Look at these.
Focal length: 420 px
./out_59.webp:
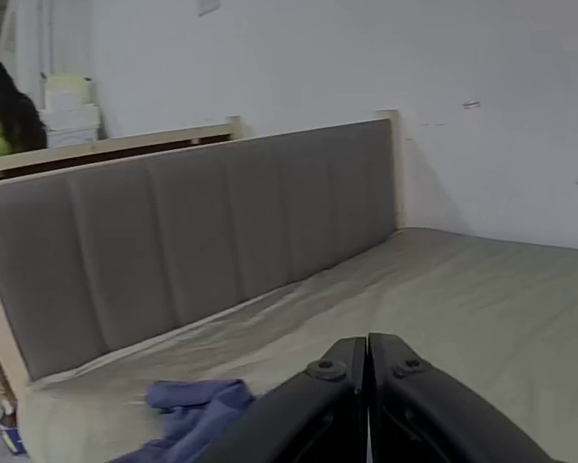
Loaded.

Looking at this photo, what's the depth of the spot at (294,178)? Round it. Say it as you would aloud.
ninety-nine centimetres
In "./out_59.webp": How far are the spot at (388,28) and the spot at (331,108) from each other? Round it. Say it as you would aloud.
thirty-eight centimetres
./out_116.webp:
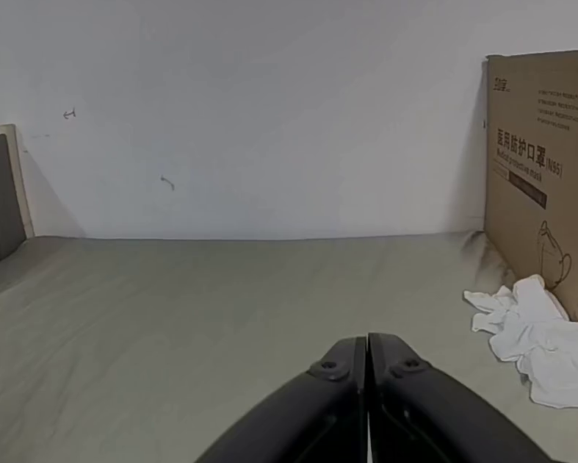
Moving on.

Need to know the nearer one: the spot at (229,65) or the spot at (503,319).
the spot at (503,319)
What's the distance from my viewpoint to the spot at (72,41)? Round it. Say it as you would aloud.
one hundred eleven centimetres
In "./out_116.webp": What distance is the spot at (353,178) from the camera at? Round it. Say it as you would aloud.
one hundred thirteen centimetres
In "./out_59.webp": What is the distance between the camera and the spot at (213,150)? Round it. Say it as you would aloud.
eighty-five centimetres
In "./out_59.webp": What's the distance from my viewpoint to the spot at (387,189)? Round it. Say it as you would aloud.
one hundred twenty-six centimetres
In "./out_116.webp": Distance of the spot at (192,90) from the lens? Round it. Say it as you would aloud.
one hundred eleven centimetres
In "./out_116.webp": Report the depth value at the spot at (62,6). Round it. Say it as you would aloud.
one hundred seven centimetres
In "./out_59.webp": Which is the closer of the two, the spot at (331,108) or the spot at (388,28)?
the spot at (388,28)
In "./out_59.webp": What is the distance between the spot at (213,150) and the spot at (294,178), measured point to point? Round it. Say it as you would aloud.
twenty-three centimetres
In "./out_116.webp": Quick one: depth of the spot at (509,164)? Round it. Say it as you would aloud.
eighty-six centimetres
